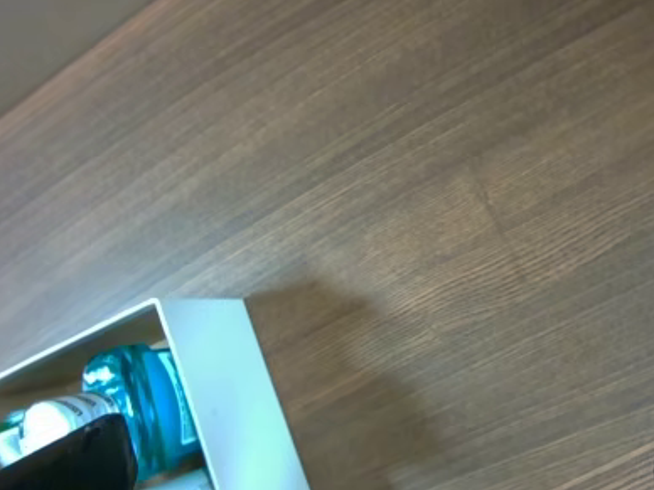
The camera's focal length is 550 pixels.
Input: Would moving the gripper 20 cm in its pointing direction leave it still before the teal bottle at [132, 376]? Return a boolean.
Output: False
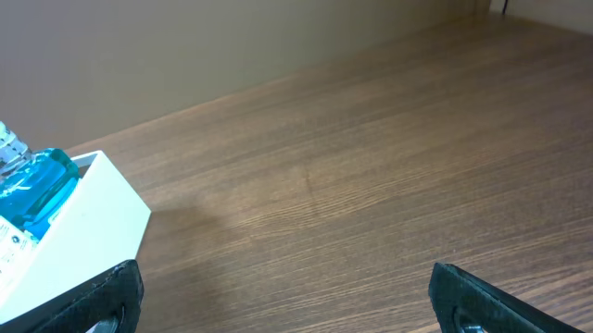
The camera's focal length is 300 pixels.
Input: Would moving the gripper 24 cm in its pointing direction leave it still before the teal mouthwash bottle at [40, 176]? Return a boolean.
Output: False
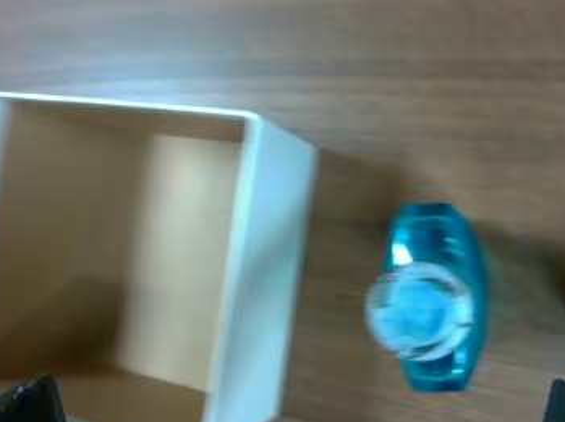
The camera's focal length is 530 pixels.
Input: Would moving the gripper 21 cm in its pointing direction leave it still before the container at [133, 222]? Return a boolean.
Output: True
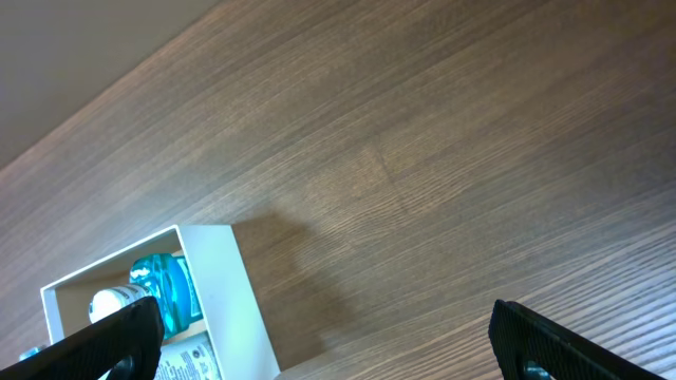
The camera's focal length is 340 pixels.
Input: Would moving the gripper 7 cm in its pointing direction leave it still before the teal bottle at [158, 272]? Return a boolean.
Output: True
